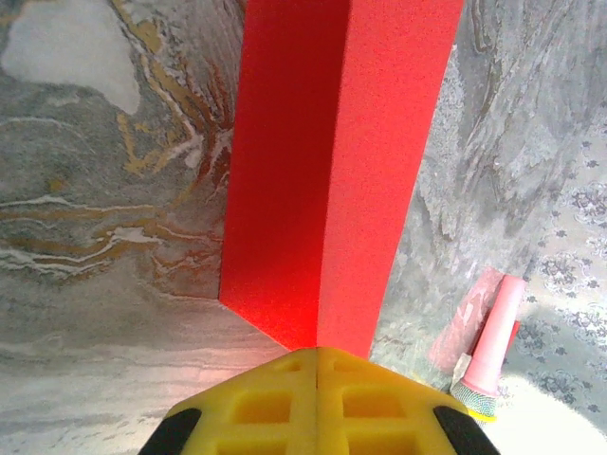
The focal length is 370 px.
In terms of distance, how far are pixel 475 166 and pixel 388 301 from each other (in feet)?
0.329

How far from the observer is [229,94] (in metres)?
0.087

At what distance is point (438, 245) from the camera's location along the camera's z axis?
228 millimetres

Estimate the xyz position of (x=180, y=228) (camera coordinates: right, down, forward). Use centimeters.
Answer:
(-3.1, 0.0, 9.1)

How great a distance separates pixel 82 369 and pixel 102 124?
0.183ft

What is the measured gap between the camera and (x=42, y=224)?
6.9cm

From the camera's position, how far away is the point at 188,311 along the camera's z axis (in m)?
0.102

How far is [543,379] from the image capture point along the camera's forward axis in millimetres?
576

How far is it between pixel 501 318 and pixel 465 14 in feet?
1.139

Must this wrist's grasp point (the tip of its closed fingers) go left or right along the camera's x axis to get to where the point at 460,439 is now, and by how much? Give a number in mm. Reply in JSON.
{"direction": "right", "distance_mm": 21}

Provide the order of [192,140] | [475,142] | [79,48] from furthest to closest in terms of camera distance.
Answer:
[475,142] > [192,140] > [79,48]

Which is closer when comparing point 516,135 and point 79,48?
point 79,48

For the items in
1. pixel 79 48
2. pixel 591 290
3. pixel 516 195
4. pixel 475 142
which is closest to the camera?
pixel 79 48

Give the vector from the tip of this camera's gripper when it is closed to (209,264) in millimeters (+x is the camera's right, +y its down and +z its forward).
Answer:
(-28, -25, 8)

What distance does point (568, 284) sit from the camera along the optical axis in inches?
22.77

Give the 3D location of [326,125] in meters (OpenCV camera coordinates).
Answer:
(0.004, -0.021, 0.076)

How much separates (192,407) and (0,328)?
4.1 centimetres

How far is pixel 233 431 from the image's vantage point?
5.7 cm

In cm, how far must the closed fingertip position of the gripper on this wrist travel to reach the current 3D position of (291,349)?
0.8

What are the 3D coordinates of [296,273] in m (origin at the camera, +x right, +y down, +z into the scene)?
(-0.003, 0.011, 0.090)

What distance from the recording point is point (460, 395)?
1.323 feet

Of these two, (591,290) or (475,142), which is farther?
(591,290)

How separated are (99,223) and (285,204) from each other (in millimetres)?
39

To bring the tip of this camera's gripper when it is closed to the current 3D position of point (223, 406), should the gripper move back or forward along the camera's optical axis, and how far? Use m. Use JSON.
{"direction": "back", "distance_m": 0.029}

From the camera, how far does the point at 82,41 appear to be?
6.3 cm

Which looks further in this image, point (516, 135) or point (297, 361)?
point (516, 135)

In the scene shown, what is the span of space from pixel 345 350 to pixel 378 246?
39mm
